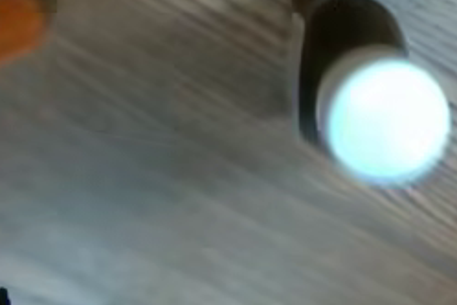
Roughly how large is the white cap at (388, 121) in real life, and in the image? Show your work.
Real size ≈ 3.2 cm
Edges: (333, 66), (432, 165)
Size in the image = √((432 - 333)² + (165 - 66)²) = 140 px
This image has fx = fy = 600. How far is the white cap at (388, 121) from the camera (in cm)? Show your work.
Distance from the camera = focal length · real size / size in the image = 600 · 3.2 / 140 = 13.7 cm
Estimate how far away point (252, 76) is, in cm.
24.2
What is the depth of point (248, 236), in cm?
25.9
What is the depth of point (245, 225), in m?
0.257
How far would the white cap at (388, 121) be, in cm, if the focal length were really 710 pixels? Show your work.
Distance from the camera = focal length · real size / size in the image = 710 · 3.2 / 140 = 16.2 cm
